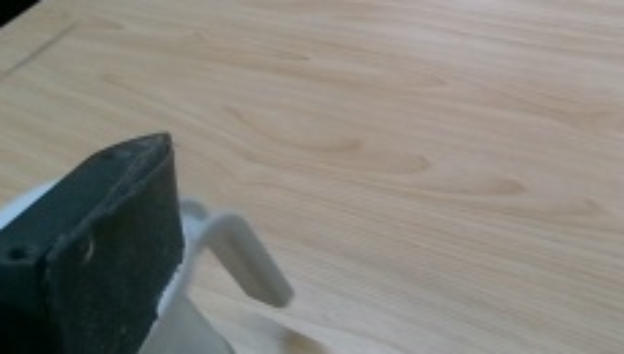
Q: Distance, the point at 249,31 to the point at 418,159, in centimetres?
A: 19 cm
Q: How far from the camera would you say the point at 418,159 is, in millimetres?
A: 305 mm
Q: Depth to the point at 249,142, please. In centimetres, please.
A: 35 cm
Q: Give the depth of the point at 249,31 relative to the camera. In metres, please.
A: 0.43 m
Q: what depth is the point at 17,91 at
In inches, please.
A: 18 in
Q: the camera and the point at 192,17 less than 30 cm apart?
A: no
